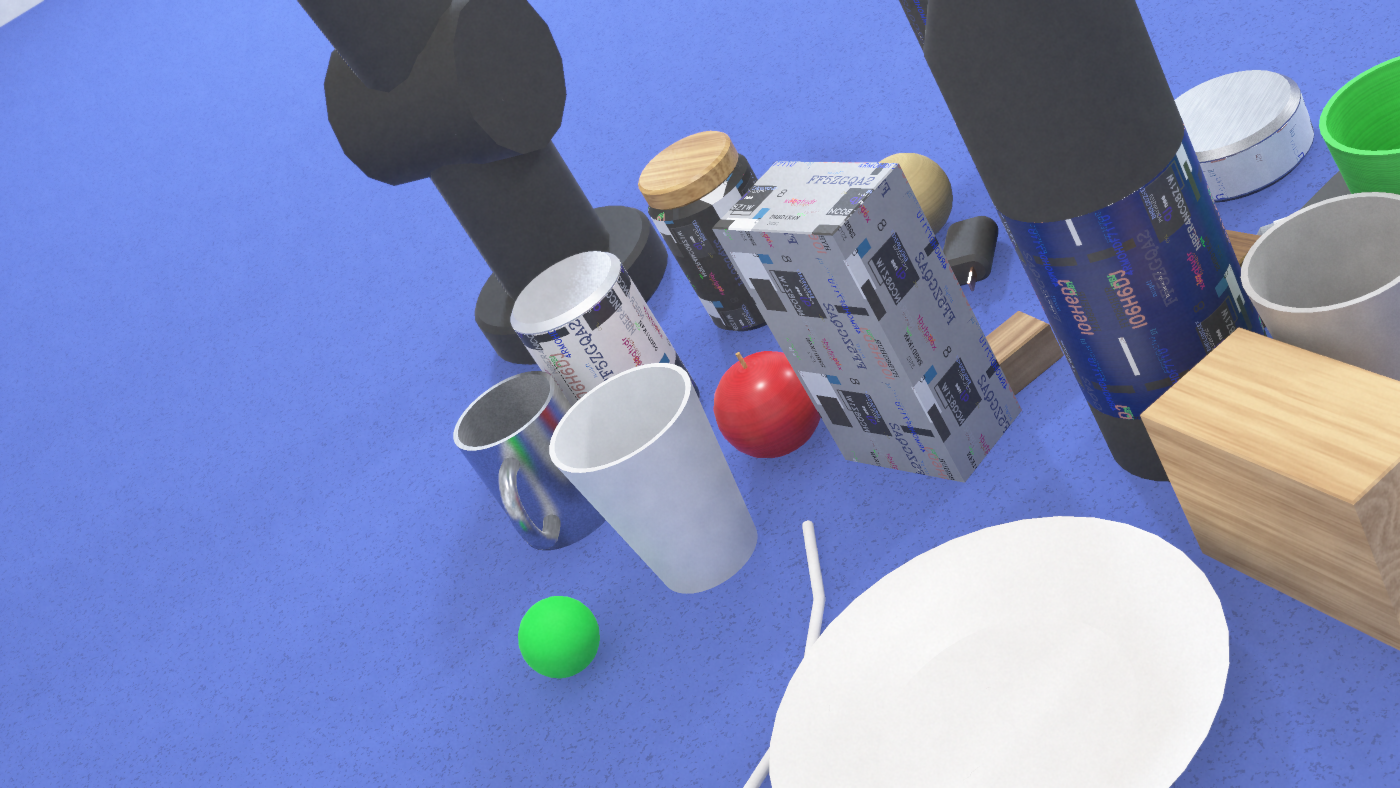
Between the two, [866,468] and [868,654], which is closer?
[868,654]

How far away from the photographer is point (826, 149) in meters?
1.27

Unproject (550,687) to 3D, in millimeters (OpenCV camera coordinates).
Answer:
(-79, 155, 934)

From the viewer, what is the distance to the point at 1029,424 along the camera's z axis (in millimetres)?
912

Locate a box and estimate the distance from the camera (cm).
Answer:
(870,315), 84.6 cm

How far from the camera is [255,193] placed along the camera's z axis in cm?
180.8

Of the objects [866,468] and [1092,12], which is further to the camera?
[866,468]

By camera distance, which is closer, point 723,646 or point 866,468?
point 723,646

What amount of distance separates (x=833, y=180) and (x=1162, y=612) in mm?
261

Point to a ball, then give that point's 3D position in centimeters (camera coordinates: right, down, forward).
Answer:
(558, 637), at (-7.2, 12.5, 90.6)

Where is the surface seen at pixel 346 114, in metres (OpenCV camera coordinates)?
(-0.230, -0.182, 1.152)

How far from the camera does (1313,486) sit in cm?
66.0

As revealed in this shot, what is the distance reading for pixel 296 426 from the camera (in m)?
1.33

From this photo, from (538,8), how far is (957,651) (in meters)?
1.19

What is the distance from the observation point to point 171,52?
2.47 metres

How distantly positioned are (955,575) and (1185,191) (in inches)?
8.06

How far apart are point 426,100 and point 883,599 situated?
0.48 meters

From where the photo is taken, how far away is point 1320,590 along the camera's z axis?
71.2cm

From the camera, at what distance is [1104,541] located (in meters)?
0.79
